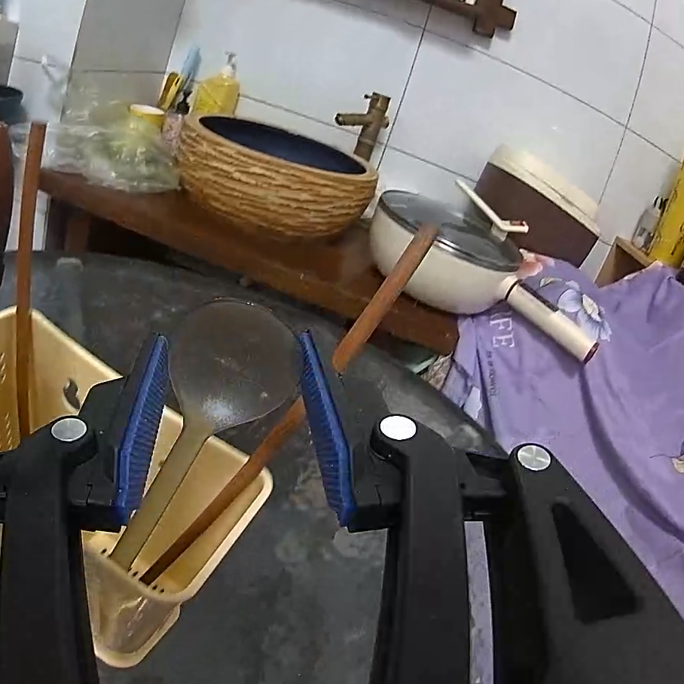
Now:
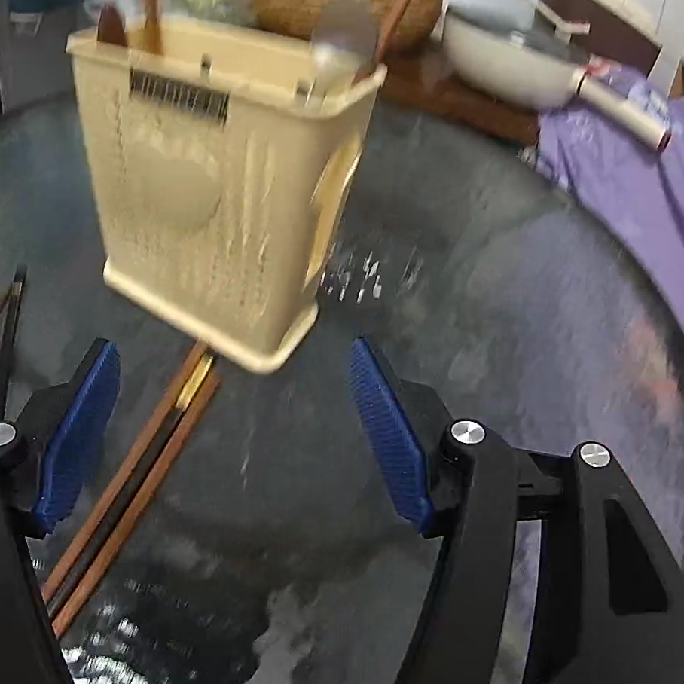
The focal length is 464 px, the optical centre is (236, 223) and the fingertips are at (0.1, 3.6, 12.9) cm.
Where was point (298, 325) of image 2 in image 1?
[153, 632]
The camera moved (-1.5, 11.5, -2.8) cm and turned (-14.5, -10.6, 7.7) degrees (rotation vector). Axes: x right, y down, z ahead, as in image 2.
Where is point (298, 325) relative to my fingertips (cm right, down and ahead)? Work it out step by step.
Same point in image 1: (153, 632)
Lens distortion: too large to triangulate
Depth by eye ≈ 25.8 cm
Right of the camera = (x - centre x) × depth / focal length = (298 - 236) × 25.8 / 464 = 3.4 cm
Down from the camera = (y - centre y) × depth / focal length = (325 - 223) × 25.8 / 464 = 5.7 cm
From the fingertips = (right, down, depth) - fingertips = (3.4, 5.7, 25.8) - (0.1, 3.6, 12.9) = (3.3, 2.1, 12.9) cm
Would closing now pinch that exact spot? no
